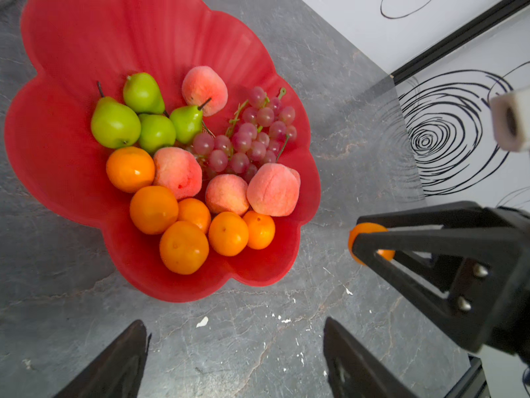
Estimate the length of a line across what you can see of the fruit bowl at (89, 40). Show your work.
True size ≈ 24.0 cm
Edge pixels: (6, 151), (308, 151)
Apparent size = 308 - 6 = 302 px
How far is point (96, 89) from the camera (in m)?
0.167
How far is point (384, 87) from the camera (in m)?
0.600
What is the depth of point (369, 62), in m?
0.585
